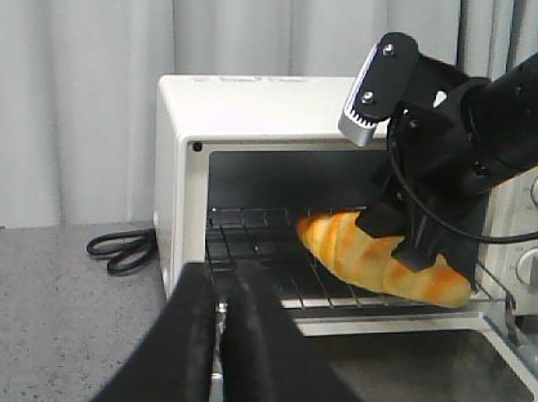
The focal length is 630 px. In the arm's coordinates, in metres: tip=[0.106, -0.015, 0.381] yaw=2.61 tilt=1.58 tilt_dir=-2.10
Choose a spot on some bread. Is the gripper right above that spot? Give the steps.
Bread: pixel (356, 257)
Spot straight below the gripper: below the picture
Offset right in the picture ~ 0.125 m
Offset up in the picture ~ 0.350 m
Picture right, in the arm's axes = (cos(yaw), sin(yaw)) = (cos(2.61), sin(2.61)) = (-0.862, 0.507)
Picture up, in the arm's axes = (-sin(yaw), cos(yaw)) = (-0.507, -0.862)
Move = offset right * picture right + offset up * picture up = 0.125 * (-0.862, 0.507) + 0.350 * (-0.507, -0.862) = (-0.285, -0.238) m
Target = tip + move = (0.106, -0.015) + (-0.285, -0.238) = (-0.179, -0.253) m
Distance to move = sqrt((-0.285)**2 + (-0.238)**2) = 0.371 m
Lined up (within 0.02 m)? 0.371 >= 0.02, so no
